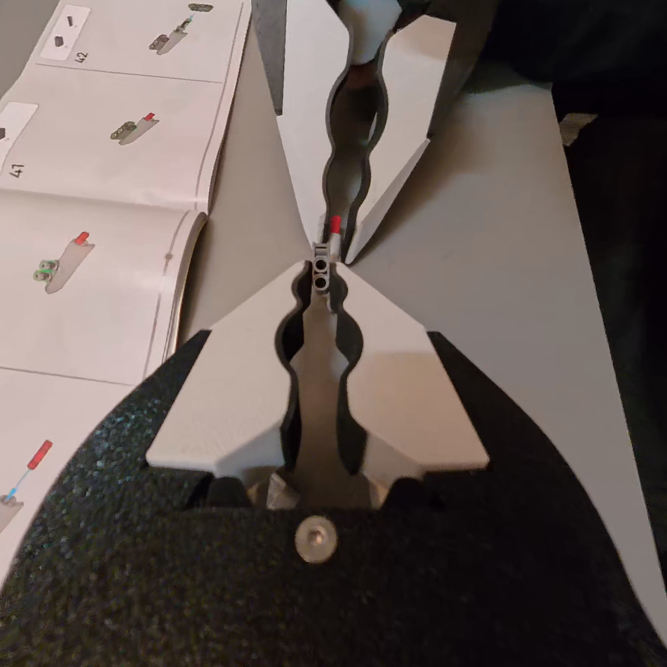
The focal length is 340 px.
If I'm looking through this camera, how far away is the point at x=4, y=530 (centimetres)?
12.8 cm.
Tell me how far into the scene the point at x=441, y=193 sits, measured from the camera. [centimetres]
Maybe 19.3 cm.
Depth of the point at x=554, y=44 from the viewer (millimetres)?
Estimated at 205 mm.
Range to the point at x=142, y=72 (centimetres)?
I'd estimate 19.4 cm.
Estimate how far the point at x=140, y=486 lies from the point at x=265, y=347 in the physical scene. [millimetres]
Roughly 40 mm.
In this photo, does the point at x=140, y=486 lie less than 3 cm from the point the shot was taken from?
No
